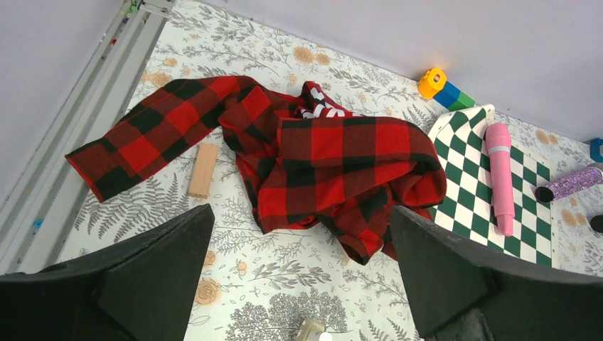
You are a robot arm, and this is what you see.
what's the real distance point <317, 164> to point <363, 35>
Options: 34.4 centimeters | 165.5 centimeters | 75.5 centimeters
34.4 centimeters
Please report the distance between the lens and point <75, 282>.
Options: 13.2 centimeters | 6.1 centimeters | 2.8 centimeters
6.1 centimeters
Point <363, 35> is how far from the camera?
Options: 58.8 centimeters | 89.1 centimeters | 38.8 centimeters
58.8 centimeters
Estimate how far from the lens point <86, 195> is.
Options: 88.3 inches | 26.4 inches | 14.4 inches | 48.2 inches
14.4 inches
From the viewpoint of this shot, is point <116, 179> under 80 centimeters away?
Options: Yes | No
Yes
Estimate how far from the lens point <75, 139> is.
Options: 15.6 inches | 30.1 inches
15.6 inches
